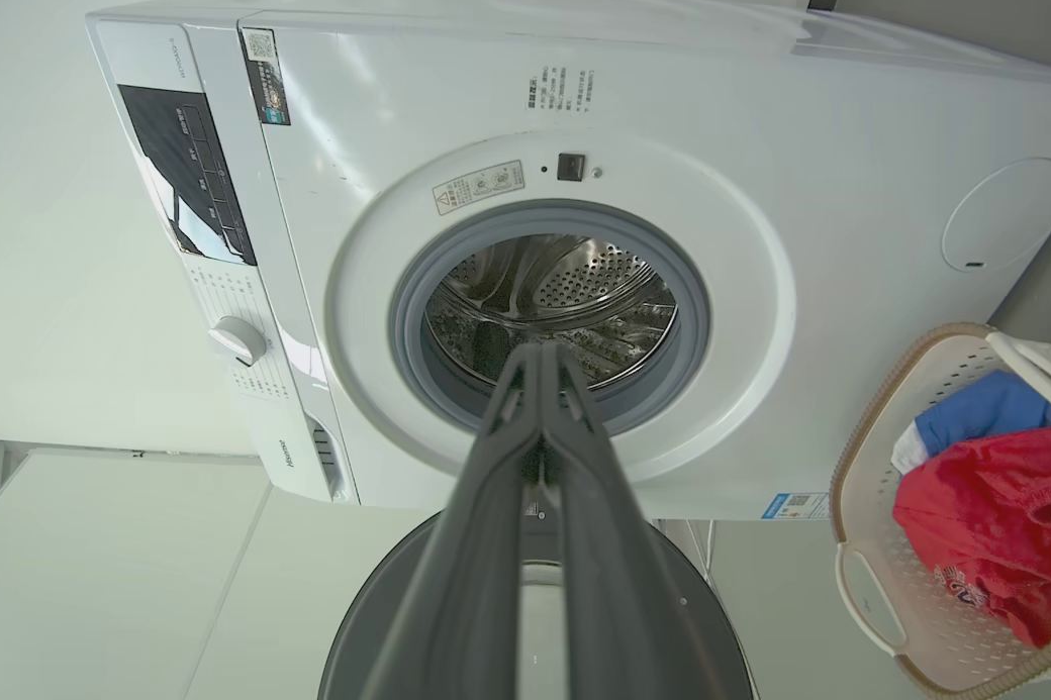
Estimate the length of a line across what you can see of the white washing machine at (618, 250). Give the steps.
Actual size ≈ 79.9 cm
Edge pixels: (167, 233), (1024, 267)
Size in pixels = √((1024 − 167)² + (267 − 233)²) = 858 px
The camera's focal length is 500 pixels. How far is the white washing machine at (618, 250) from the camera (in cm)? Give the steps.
Depth = focal length × actual size / size in pixels = 500 × 79.9 / 858 = 46.6 cm
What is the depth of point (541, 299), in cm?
95.8
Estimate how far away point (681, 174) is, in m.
0.417
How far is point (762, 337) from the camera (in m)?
0.527
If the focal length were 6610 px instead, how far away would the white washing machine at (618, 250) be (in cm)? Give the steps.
Depth = focal length × actual size / size in pixels = 6610 × 79.9 / 858 = 615.5 cm
